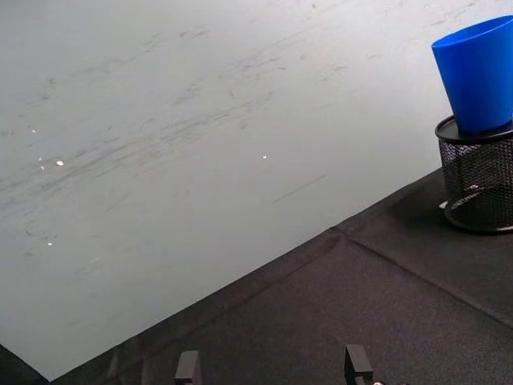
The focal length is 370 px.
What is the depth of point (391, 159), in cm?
79.1
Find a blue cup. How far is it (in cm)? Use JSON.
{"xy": [475, 57], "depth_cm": 29.6}
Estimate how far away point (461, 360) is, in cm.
25.2
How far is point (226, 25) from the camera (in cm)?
61.2
